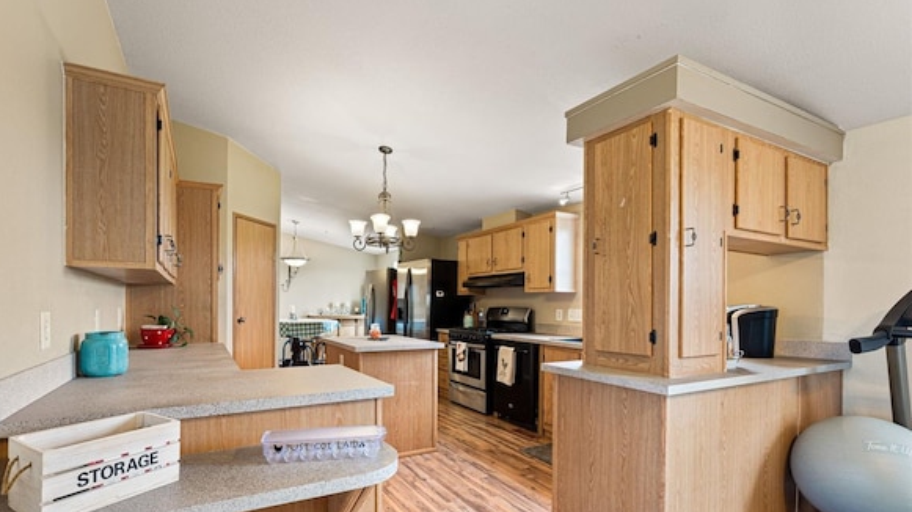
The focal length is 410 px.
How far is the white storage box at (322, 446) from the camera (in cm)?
117.9
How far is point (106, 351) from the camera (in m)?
1.690
